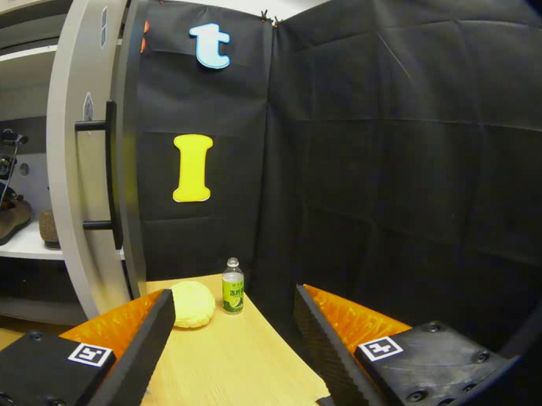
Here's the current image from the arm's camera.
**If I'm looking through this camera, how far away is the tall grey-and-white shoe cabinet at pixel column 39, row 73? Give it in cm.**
It's about 32.4 cm away.

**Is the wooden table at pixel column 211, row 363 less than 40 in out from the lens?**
Yep

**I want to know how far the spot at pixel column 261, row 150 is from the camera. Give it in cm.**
The camera is 124.9 cm from the spot at pixel column 261, row 150.

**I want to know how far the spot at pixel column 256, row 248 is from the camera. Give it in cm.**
139.2 cm, roughly.

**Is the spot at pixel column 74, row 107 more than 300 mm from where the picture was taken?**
Nope

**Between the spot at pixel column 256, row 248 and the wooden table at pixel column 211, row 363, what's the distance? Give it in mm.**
It comes to 886 mm.

